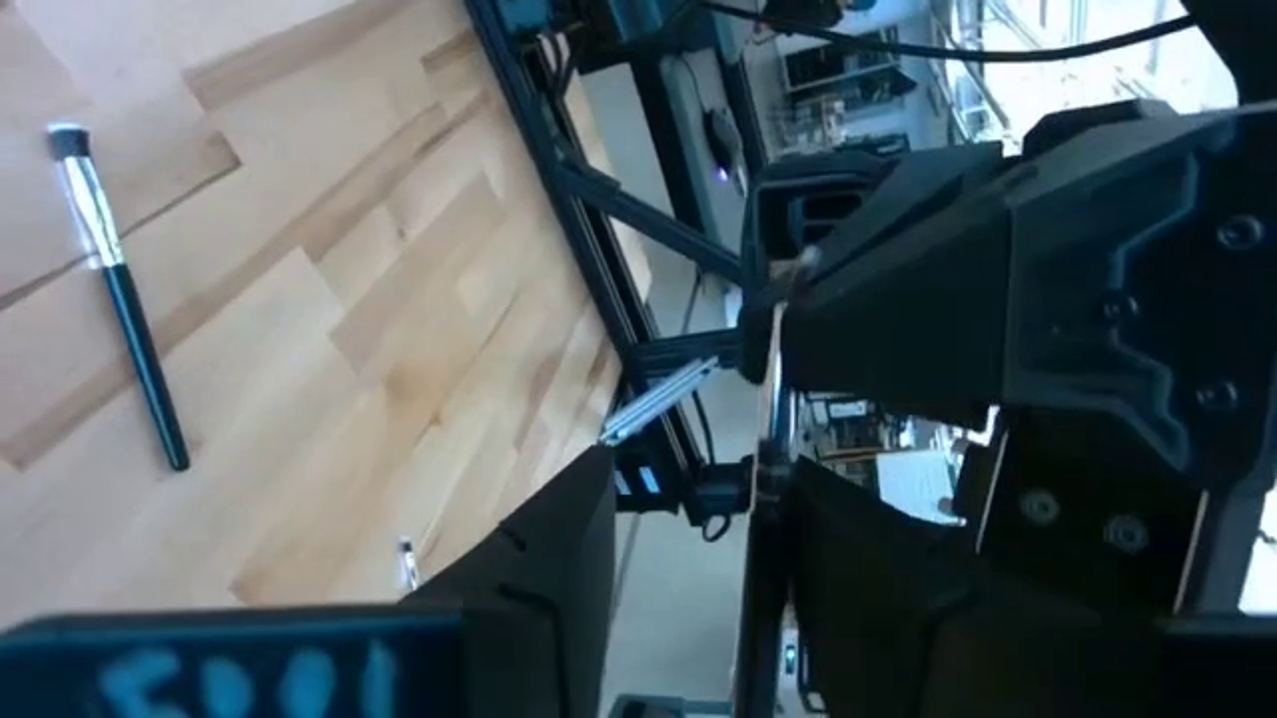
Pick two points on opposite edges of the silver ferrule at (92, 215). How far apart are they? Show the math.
Actual span ≈ 4.0 cm
Edges: (72, 158), (110, 265)
Span in pixels = sqrt((110 - 72)^2 + (265 - 158)^2) = 114 px
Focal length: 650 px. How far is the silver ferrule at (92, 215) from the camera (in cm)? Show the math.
Depth = focal length * actual span / span in pixels = 650 * 4.0 / 114 = 22.8 cm
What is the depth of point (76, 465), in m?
0.227
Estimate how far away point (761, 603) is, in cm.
9.4
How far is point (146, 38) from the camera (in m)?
0.270
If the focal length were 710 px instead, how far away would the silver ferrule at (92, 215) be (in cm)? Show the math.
Depth = focal length * actual span / span in pixels = 710 * 4.0 / 114 = 24.9 cm
